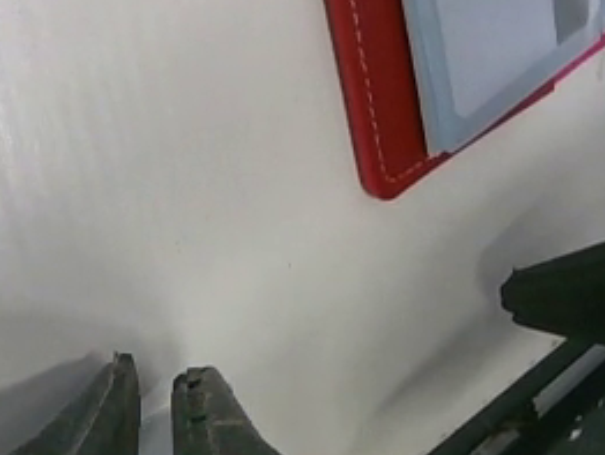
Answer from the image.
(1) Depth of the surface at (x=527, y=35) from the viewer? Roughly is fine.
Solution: about 19 cm
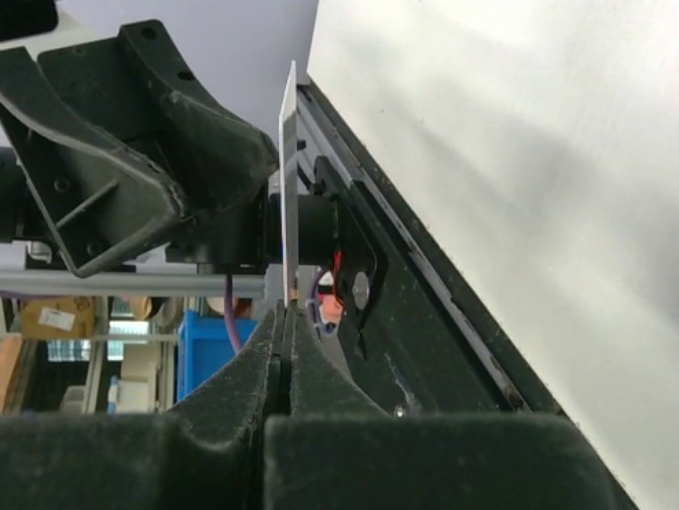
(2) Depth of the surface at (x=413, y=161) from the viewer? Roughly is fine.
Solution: about 36 cm
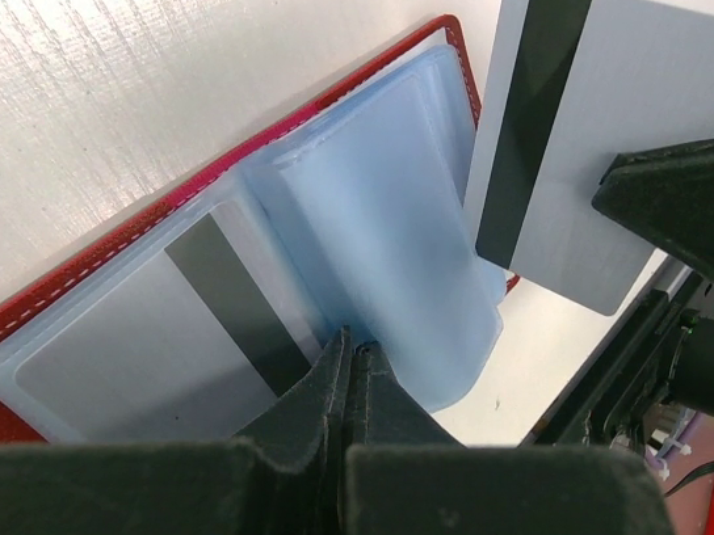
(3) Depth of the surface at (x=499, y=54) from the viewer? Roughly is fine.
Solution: about 12 cm
